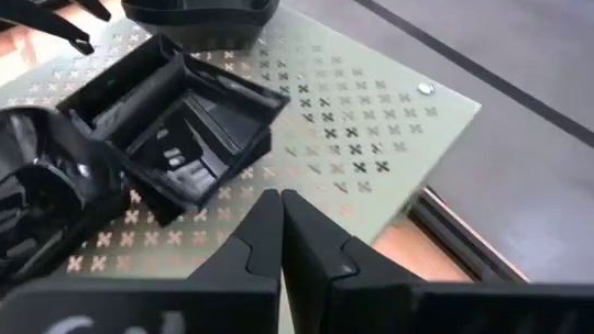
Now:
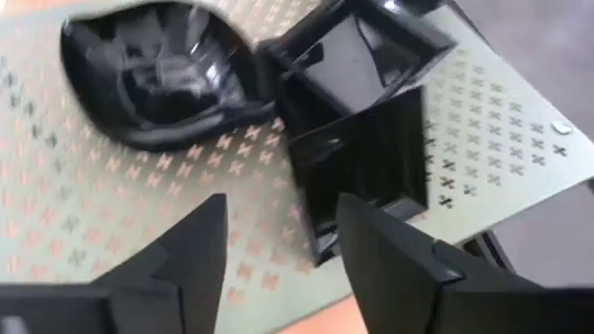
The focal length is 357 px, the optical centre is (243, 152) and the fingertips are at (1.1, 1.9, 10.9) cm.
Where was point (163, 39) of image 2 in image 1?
out of view
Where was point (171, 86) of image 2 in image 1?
[25, 208]
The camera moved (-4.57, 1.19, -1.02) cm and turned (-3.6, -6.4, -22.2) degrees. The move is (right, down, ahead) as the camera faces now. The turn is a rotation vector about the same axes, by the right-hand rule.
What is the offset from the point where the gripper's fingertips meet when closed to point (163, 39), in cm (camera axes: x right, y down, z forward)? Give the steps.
Same point in image 1: out of view, so can't triangulate
Estimated depth ≈ 19.6 cm
Right of the camera = (x - centre x) × depth / focal length = (163 - 243) × 19.6 / 357 = -4.4 cm
Down from the camera = (y - centre y) × depth / focal length = (39 - 152) × 19.6 / 357 = -6.2 cm
From the fingertips = (right, down, depth) - fingertips = (-4.4, -6.2, 19.6) - (1.1, 1.9, 10.9) = (-5.5, -8.1, 8.7) cm
Between the fingers? no
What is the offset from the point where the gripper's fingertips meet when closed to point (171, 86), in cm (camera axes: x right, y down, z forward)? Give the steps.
Same point in image 1: (25, 208)
Lens distortion: small
Corrected for the turn = (25, 208) rotated by (3.6, 6.4, 22.2) degrees = (75, 109)
Shift in x = 75 - 171 = -96 px
Pixels from centre = 75 - 243 = -168 px
Depth = (focal length × move right - pixels from centre × move ahead) / shift = (357 × (-4.57) - (-168) × (-1.02)) / (-96) = (-1631.49 - 171.36) / (-96) = -1802.85 / (-96) = 18.8 cm
Right of the camera = (x - centre x) × depth / focal length = (171 - 243) × 18.8 / 357 = -3.8 cm
Down from the camera = (y - centre y) × depth / focal length = (86 - 152) × 18.8 / 357 = -3.5 cm
From the fingertips = (right, down, depth) - fingertips = (-3.8, -3.5, 18.8) - (1.1, 1.9, 10.9) = (-4.9, -5.4, 7.9) cm
Between the fingers? no
